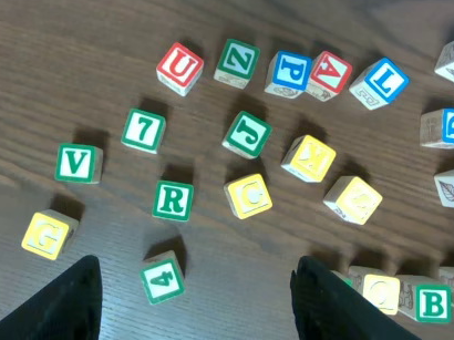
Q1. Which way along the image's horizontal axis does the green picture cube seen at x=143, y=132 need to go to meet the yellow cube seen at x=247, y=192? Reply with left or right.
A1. right

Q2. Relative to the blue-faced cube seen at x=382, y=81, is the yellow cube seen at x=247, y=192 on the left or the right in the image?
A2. left

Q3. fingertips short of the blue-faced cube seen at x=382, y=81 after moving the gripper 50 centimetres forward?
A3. no

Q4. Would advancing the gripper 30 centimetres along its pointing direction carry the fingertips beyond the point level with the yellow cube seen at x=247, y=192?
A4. yes

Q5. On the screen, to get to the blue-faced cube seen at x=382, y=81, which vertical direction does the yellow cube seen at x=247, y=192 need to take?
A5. up

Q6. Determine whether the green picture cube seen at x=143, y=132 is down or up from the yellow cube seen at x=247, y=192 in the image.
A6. up

